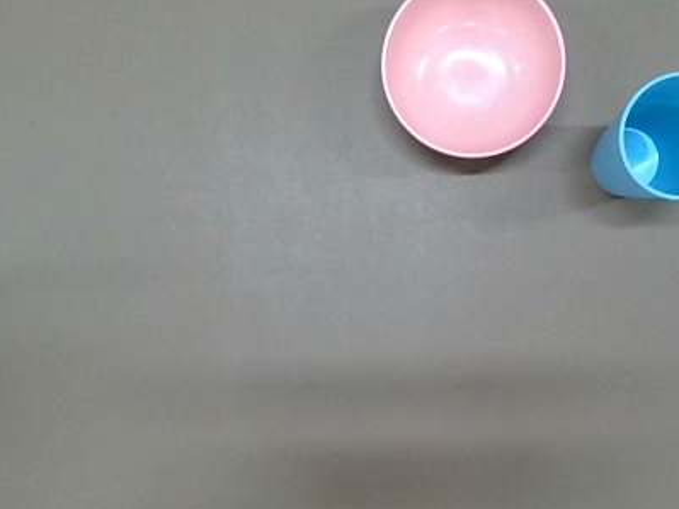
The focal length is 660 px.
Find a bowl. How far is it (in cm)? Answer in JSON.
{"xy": [473, 53], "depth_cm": 52.4}
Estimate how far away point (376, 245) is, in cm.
55.1
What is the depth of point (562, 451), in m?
0.56
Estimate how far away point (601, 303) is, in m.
0.55
